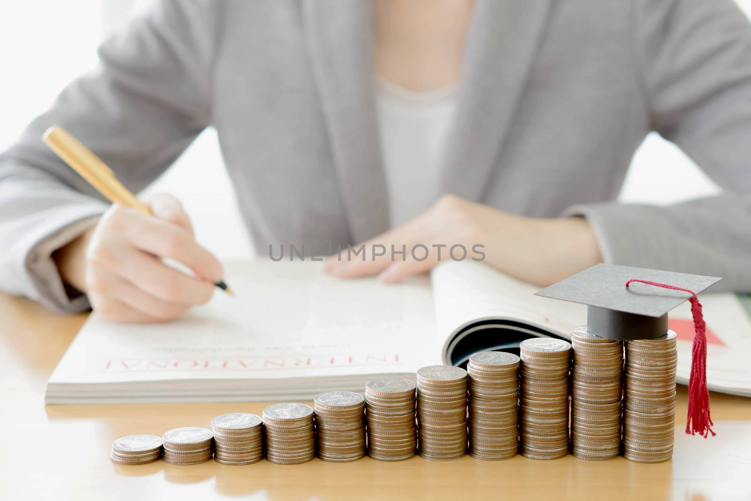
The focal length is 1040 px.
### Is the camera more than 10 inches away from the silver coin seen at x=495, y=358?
yes

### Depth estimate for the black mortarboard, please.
17.6 inches

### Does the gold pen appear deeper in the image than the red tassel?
yes

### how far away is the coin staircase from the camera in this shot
18.6 inches

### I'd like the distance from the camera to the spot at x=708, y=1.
34.5 inches

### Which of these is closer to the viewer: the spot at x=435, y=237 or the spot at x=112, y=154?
the spot at x=435, y=237

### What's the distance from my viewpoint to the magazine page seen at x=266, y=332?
24.3 inches

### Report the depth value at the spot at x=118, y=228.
25.0 inches

